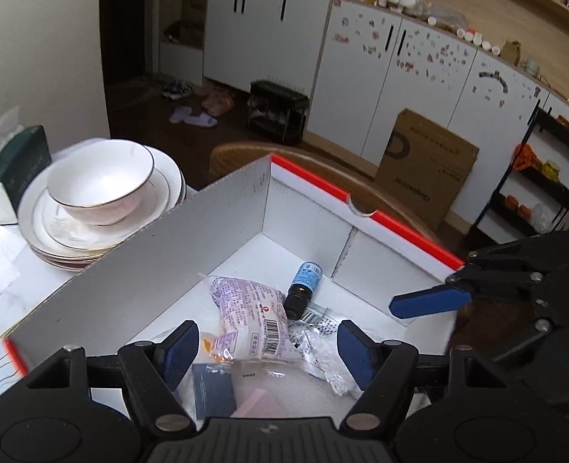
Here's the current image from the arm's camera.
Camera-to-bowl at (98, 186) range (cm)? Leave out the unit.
31.3

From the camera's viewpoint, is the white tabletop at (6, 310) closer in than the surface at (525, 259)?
No.

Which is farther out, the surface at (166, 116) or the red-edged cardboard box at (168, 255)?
surface at (166, 116)

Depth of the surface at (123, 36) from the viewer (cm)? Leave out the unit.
221.6

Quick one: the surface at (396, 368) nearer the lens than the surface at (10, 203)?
Yes.

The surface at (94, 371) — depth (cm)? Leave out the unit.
8.0

